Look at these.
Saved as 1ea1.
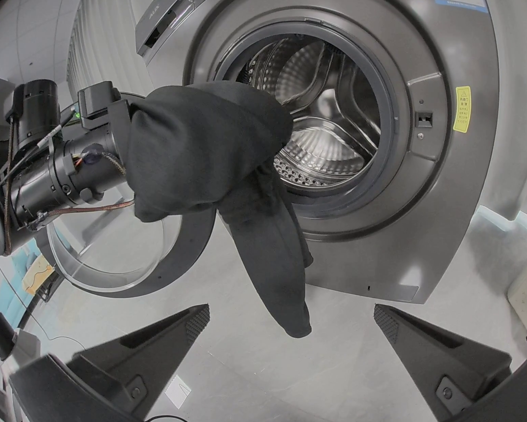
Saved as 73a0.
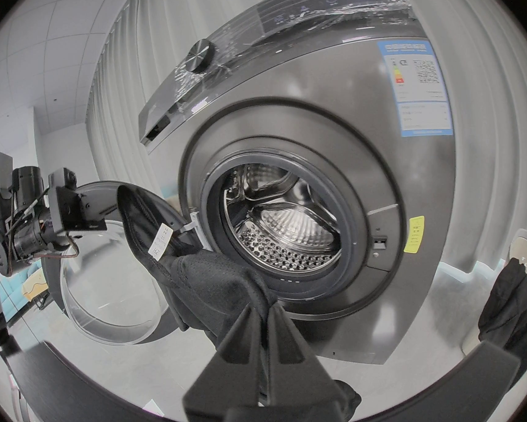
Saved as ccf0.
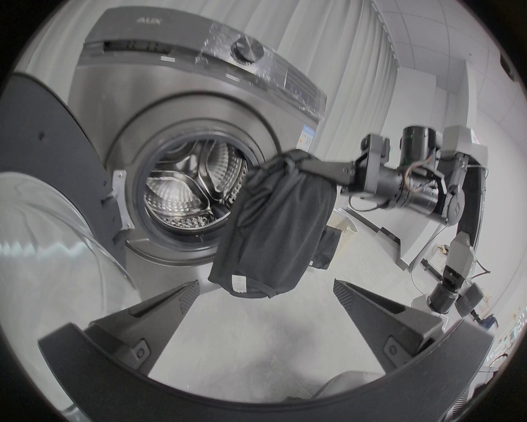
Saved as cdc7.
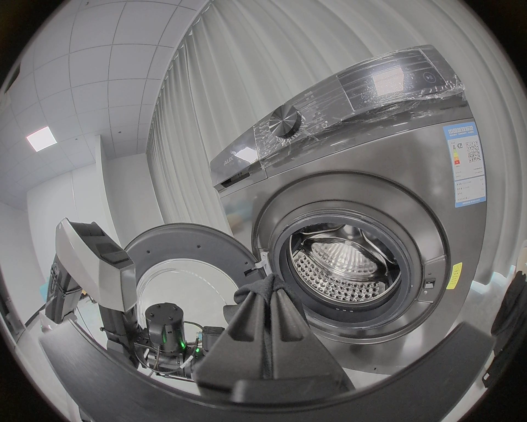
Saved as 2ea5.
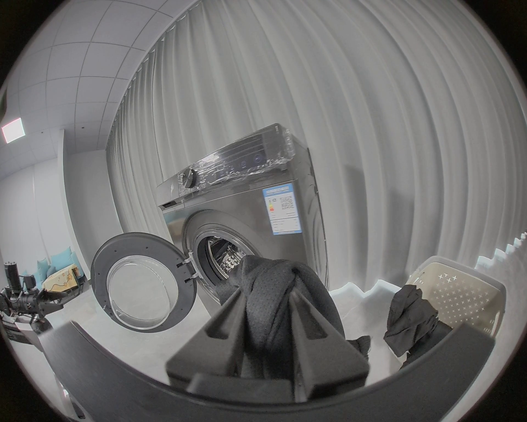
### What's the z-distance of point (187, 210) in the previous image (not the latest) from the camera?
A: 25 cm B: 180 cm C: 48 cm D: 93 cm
B

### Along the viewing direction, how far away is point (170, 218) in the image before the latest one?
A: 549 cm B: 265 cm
B

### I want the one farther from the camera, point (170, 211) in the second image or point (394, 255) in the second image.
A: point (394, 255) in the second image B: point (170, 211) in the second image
B

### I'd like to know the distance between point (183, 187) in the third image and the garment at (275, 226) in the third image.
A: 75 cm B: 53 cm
B

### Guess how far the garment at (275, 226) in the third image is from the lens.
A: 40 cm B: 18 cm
B

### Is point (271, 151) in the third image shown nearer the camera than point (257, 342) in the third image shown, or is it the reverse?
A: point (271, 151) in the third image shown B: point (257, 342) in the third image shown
A

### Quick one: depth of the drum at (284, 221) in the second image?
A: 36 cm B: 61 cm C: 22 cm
B

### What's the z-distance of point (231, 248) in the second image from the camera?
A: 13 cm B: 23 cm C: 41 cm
C

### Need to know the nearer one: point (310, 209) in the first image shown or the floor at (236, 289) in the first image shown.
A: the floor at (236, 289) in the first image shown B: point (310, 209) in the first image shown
B

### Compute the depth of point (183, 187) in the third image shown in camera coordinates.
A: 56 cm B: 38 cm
A

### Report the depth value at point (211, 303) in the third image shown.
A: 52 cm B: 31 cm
A

